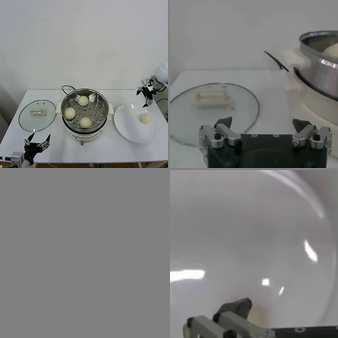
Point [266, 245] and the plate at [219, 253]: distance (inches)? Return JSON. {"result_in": 2.6}
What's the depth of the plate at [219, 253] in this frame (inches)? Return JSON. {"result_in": 16.0}
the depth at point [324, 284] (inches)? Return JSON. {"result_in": 16.8}
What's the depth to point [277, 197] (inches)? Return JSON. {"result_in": 16.0}
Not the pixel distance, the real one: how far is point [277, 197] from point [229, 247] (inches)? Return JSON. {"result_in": 3.8}
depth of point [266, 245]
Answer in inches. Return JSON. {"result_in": 16.2}
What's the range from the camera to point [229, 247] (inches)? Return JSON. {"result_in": 16.0}
